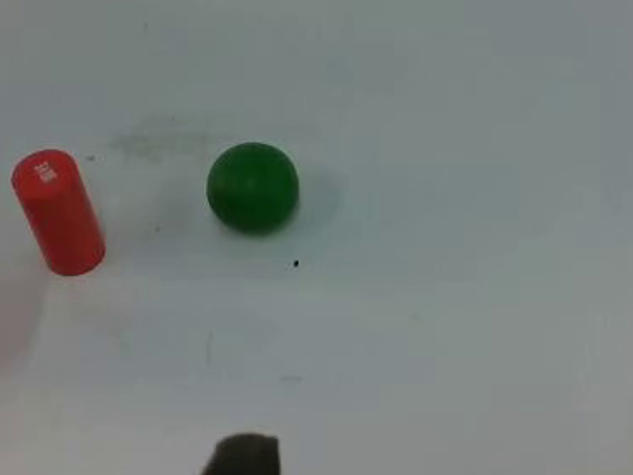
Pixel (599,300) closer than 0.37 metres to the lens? Nope
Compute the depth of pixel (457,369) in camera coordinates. Approximately 0.455 metres
